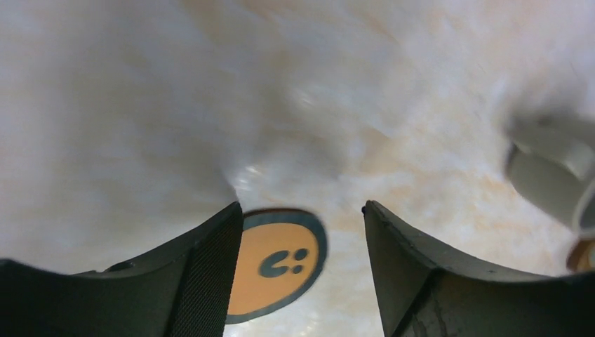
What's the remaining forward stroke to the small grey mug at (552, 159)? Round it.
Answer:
approximately 1 in
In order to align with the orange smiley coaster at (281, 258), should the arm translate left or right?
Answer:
left
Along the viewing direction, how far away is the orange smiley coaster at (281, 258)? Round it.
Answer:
approximately 7 in
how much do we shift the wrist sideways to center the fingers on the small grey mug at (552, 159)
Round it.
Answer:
right: 5 in
